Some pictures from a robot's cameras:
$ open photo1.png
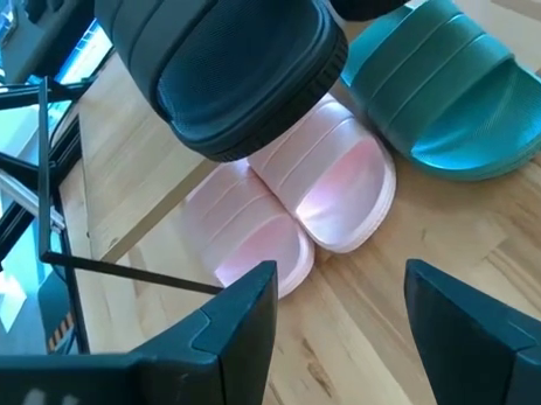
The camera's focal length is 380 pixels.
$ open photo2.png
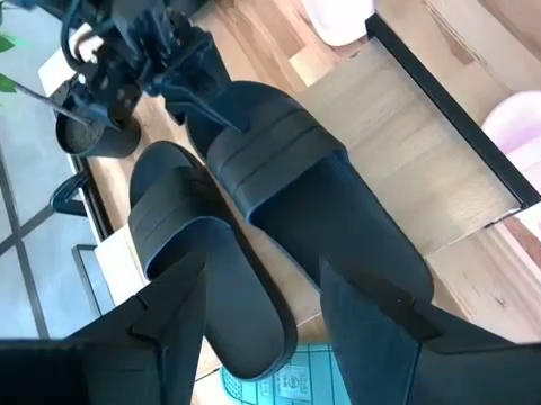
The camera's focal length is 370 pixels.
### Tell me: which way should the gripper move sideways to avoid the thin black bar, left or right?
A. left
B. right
A

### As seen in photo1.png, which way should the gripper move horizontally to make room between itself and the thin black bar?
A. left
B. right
B

